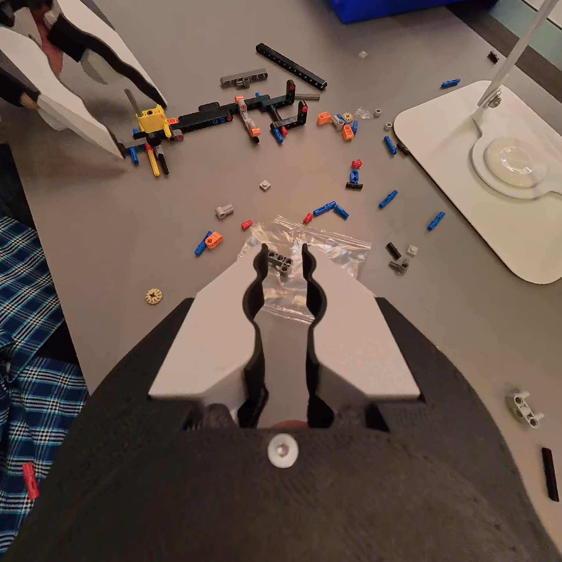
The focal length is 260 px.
**Compare the depth of point [160, 73] and point [60, 121]; which is closer to the camera?
A: point [60, 121]
B: point [160, 73]**
A

**Tell me the distance between the camera and point [168, 406].
A: 3.1 centimetres
B: 6.2 centimetres**
B

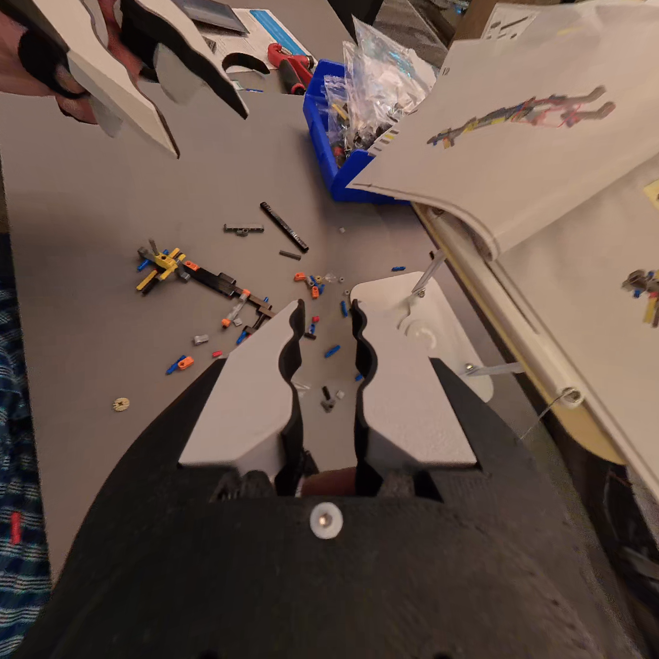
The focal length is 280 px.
**Compare the depth of point [235, 71] and point [396, 320]; which is closer to the camera?
A: point [396, 320]
B: point [235, 71]**
A

**Tell me the distance between the camera and point [497, 488].
A: 10.9 centimetres
B: 3.1 centimetres
C: 20.3 centimetres
D: 5.8 centimetres**
D

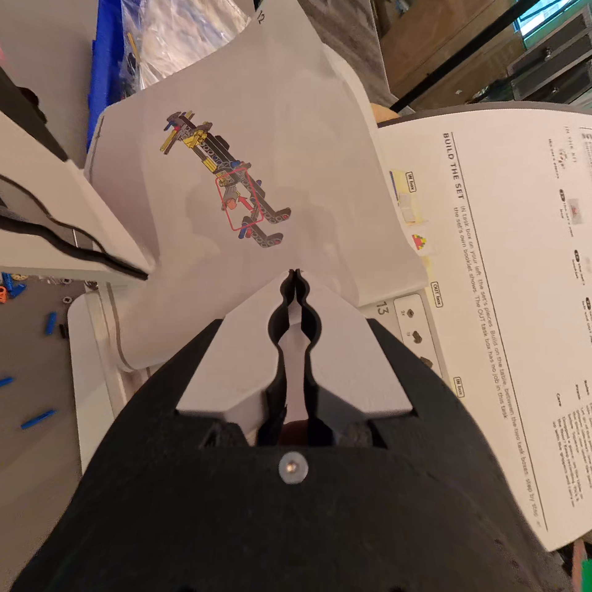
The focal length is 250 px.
**Compare the depth of point [92, 276] and point [513, 441]; which is closer to the camera?
A: point [513, 441]
B: point [92, 276]**
B

**Tell me the distance between the camera and point [178, 239].
A: 15.6 centimetres
B: 8.4 centimetres**
A

